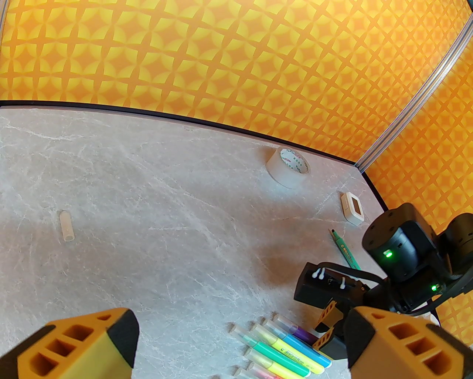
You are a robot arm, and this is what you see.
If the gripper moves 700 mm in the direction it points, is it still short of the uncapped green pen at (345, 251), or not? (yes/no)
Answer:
no
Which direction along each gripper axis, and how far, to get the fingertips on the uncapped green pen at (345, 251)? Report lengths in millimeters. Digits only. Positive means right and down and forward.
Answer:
[+245, +228, +297]
